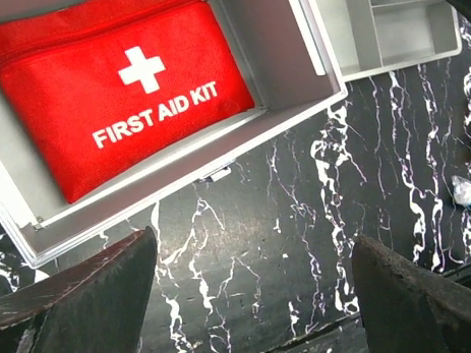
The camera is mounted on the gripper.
In the camera image, which side of the red pouch, left or right, is the one farther from the gripper?
A. left
B. right
Answer: A. left
To line up the gripper with the red pouch, which way, left or right, should the gripper be moved in the camera's view?
A. left
B. right
Answer: A. left
